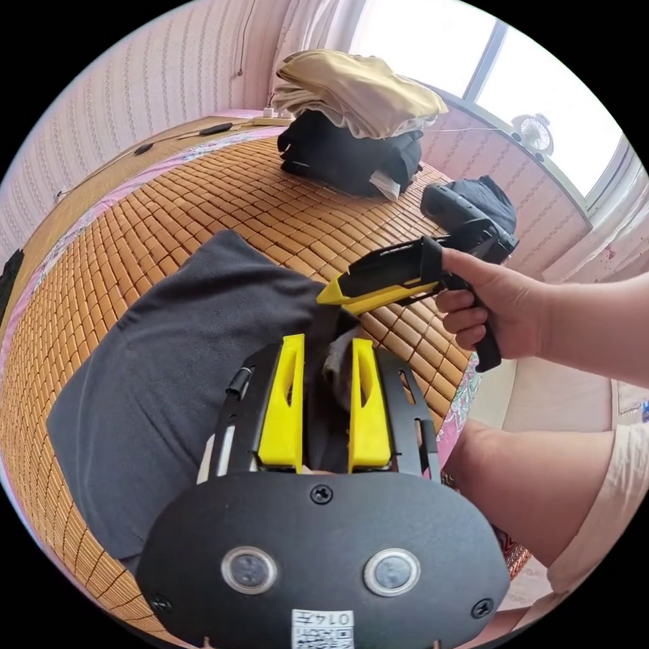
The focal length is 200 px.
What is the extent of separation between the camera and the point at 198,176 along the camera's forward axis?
0.378 meters

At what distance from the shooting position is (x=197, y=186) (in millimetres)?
355

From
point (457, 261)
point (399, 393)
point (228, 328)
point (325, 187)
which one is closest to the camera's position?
point (399, 393)

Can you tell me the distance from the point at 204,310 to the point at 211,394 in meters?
0.099

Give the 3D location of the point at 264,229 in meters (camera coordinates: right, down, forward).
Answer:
(-0.098, -0.154, 0.303)

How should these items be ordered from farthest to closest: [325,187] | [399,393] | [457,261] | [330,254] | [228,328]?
1. [325,187]
2. [330,254]
3. [228,328]
4. [457,261]
5. [399,393]

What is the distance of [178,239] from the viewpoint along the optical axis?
0.903 feet

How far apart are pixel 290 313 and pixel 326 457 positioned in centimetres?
15.5

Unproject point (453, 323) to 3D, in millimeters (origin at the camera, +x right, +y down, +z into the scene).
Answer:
(118, -2, 162)

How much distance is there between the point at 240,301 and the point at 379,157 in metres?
0.372

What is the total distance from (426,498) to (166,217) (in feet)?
1.651

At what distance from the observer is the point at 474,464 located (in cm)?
21.7

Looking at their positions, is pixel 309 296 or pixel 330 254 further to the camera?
pixel 330 254

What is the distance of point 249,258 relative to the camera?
240 mm

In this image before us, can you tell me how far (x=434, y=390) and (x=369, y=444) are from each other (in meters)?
0.204

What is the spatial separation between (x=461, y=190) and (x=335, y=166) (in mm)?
300

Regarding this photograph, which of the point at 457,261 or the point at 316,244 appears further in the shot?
the point at 316,244

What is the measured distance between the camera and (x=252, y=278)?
230mm

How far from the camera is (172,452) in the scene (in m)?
0.141

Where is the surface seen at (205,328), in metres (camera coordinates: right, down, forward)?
(-0.135, 0.004, 0.207)

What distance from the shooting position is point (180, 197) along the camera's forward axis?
330mm

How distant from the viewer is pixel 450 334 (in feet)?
0.836

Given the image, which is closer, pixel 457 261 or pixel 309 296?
pixel 457 261
